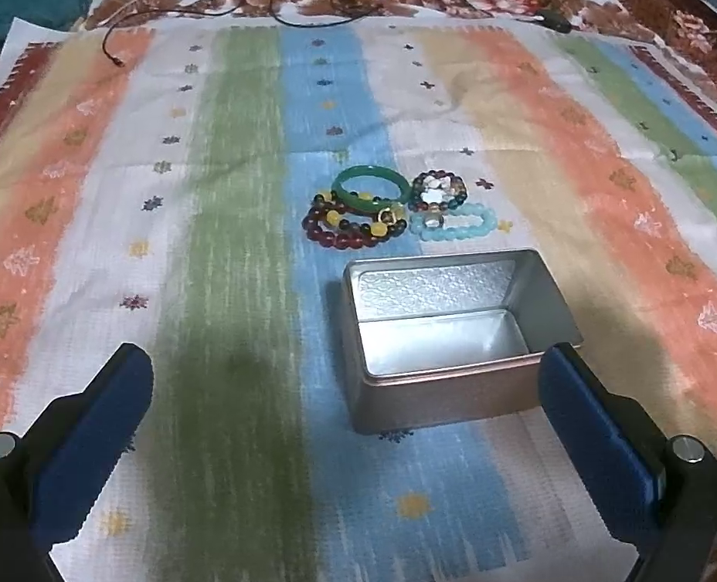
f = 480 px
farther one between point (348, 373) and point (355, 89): point (355, 89)
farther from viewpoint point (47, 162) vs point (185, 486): point (47, 162)
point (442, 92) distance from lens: 59.1 centimeters
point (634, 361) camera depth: 34.0 centimeters
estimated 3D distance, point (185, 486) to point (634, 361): 34.3 centimeters
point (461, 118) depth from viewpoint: 54.1 centimeters
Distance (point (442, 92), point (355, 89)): 11.8 centimeters
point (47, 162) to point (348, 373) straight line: 43.1 centimeters
